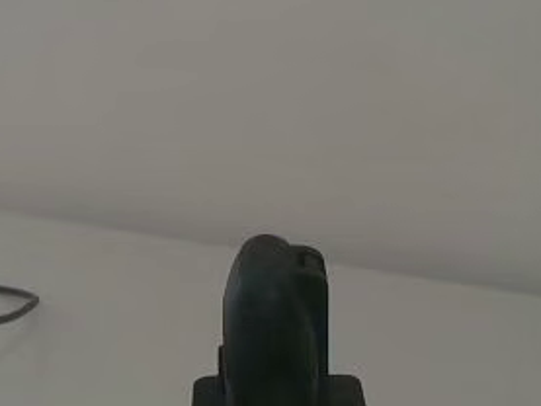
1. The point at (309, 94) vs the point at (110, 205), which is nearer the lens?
the point at (309, 94)
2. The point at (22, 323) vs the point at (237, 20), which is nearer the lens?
the point at (22, 323)
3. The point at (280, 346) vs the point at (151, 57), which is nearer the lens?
the point at (280, 346)
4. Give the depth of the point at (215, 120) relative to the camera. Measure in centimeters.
approx. 61.2 cm
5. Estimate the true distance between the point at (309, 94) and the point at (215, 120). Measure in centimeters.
approx. 8.0 cm
